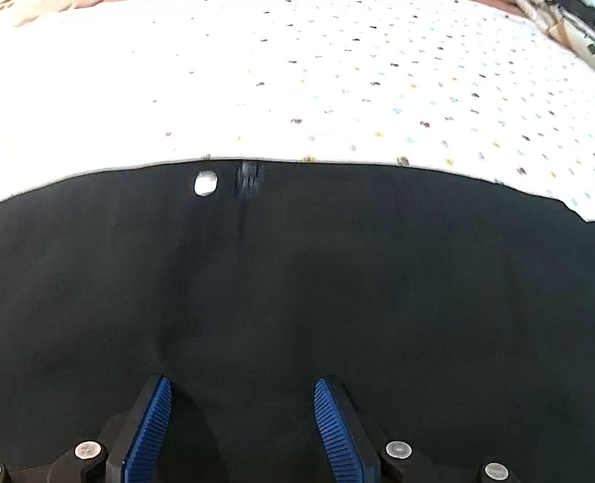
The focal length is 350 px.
Q: How far off is the spot at pixel (396, 301) from the spot at pixel (464, 29) in centimeters?
A: 50.6 cm
Q: How far off is the spot at pixel (124, 470) from the spot at pixel (422, 471) in centimeters?
A: 6.8 cm
Q: How far off is the spot at pixel (124, 463) from the spot at pixel (223, 348) in centimeters?
A: 8.2 cm
